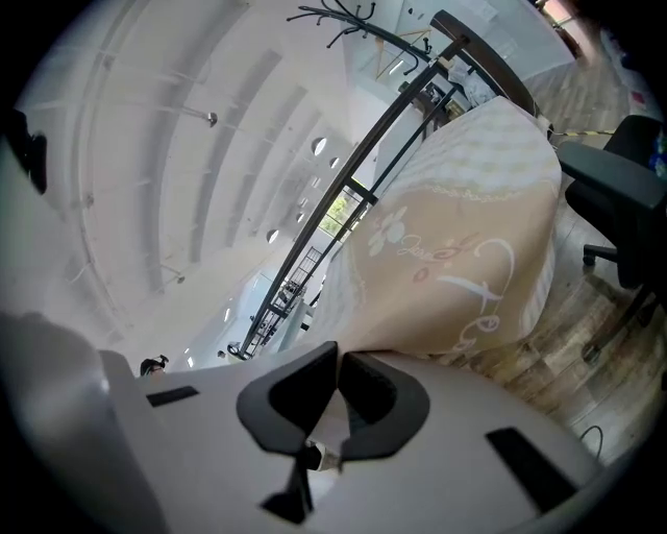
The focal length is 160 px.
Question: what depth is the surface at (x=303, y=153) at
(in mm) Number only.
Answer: 4607

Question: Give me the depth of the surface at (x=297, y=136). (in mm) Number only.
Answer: 3893

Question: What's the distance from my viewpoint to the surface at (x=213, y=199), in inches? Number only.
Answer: 120.3

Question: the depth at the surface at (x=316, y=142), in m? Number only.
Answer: 3.374

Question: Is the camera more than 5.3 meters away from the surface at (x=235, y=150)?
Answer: no

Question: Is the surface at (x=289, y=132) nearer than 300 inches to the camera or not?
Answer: yes

